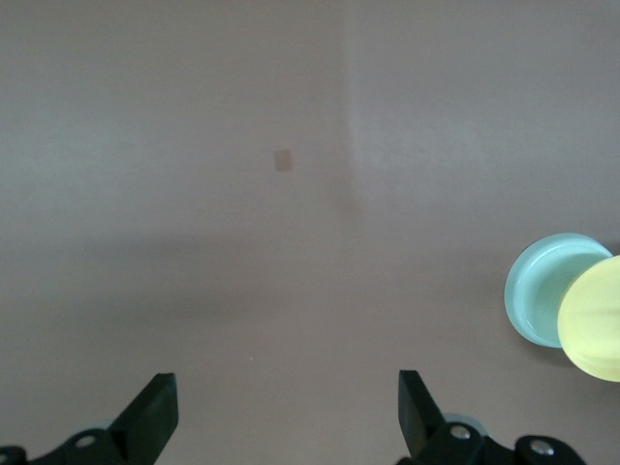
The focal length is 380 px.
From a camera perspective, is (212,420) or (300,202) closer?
(300,202)

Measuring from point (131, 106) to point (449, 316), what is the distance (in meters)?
0.561

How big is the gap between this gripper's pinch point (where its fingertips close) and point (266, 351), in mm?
433

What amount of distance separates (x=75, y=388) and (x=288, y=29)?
628mm

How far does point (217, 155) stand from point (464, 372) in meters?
0.503

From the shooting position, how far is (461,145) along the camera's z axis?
21.29 inches

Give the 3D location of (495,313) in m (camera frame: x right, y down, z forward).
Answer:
(0.282, 0.118, 0.576)

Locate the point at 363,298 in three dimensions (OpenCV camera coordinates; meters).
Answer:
(0.077, 0.094, 0.569)

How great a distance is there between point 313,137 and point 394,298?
0.269m

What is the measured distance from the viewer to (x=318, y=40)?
1.700 feet

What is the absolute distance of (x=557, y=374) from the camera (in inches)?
23.30

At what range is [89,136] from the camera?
1.742 ft

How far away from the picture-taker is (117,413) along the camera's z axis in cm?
58.8

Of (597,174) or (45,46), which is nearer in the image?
(45,46)

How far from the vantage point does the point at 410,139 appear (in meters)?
0.539

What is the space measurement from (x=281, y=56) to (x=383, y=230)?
0.285m

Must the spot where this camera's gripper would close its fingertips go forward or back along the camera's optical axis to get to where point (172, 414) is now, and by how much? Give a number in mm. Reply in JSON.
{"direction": "back", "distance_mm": 18}

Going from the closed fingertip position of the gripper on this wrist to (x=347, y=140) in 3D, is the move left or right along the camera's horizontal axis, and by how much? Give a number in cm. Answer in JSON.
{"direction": "right", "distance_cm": 5.9}

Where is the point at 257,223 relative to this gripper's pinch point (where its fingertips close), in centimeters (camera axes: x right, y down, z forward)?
(-7.1, -8.2, 38.7)

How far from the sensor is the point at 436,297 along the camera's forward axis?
0.571 meters

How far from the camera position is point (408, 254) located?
561mm

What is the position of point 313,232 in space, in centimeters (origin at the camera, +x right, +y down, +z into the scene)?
(0.1, -0.7, 55.4)

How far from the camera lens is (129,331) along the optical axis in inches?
22.47

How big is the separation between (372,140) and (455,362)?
0.366 m
